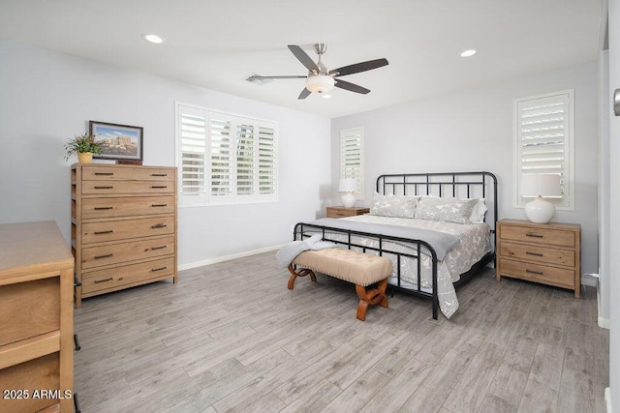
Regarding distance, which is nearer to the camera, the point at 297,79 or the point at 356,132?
the point at 297,79

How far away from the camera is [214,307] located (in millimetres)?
2826

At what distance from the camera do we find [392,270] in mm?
2818

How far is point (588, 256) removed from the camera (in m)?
3.36

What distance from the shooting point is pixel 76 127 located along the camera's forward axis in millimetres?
3180

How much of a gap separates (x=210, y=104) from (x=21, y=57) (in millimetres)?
1978

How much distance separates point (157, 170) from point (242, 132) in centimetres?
169

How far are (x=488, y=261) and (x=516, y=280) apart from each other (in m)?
0.48

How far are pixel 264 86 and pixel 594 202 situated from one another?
4309 millimetres

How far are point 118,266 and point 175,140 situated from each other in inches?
69.9

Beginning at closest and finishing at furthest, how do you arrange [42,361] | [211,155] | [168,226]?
[42,361]
[168,226]
[211,155]

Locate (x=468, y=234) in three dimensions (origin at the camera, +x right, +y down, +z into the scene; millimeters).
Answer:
(1782, 316, 3229)

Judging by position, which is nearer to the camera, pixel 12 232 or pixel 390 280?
pixel 12 232

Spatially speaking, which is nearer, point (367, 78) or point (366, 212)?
point (367, 78)

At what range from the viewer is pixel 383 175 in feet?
16.9

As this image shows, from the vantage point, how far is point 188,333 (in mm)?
2336

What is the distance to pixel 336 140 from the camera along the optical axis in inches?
236

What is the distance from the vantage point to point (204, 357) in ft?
6.60

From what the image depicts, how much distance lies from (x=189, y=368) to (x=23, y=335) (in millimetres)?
1152

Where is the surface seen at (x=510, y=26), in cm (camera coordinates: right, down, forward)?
(177, -160, 254)

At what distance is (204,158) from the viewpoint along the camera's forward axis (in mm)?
4215

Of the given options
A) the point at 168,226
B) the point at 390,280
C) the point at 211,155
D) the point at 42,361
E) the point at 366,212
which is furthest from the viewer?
the point at 366,212

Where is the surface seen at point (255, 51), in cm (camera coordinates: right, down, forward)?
(-58, -163, 302)
